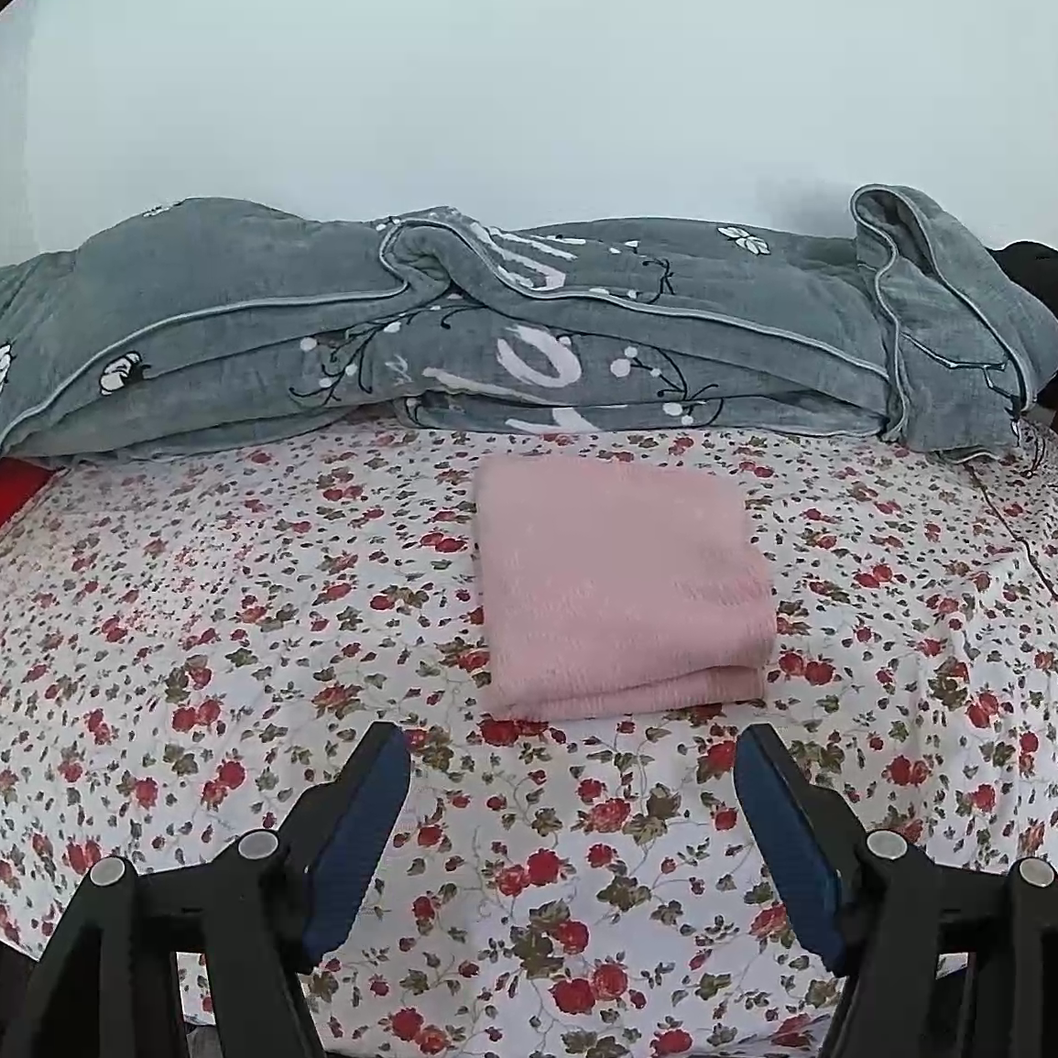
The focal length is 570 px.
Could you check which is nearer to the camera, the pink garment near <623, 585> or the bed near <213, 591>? The pink garment.
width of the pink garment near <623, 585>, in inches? Around 8in.
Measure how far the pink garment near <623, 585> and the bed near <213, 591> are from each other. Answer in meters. Around 0.34m.
